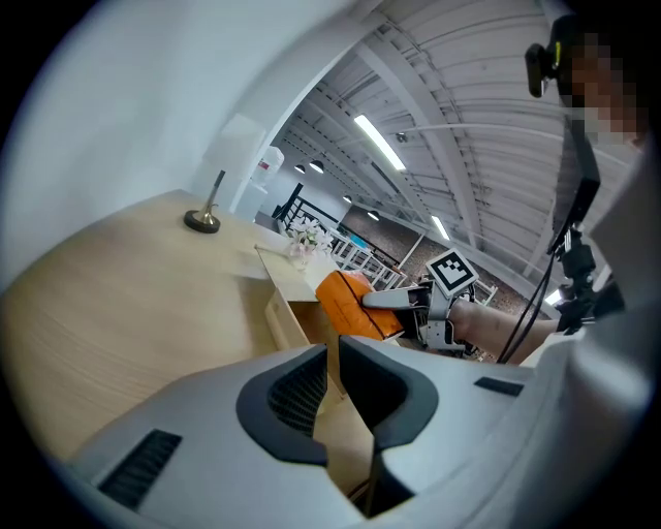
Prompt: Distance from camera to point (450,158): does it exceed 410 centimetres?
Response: no

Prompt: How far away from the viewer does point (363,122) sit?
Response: 167.3 centimetres or so.

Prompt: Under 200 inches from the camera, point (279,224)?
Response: yes

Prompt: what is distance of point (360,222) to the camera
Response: About 498.3 centimetres from the camera.

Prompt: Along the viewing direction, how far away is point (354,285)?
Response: 27.0 centimetres.

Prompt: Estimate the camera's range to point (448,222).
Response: Approximately 365.6 centimetres.

